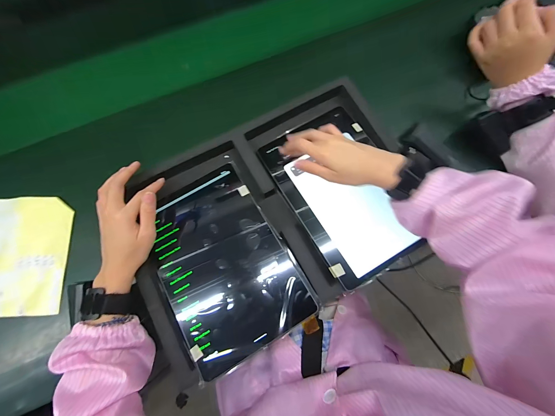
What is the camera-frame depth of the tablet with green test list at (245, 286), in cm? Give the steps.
Edge pixels: (173, 195), (260, 348)
Actual size across the view ~ 24.7 cm
Size in the image = sqrt((260 - 173)**2 + (348 - 195)**2) = 176 px
Focal length ~ 250 px
Depth = focal length * actual size / size in the image = 250 * 24.7 / 176 = 35.1 cm
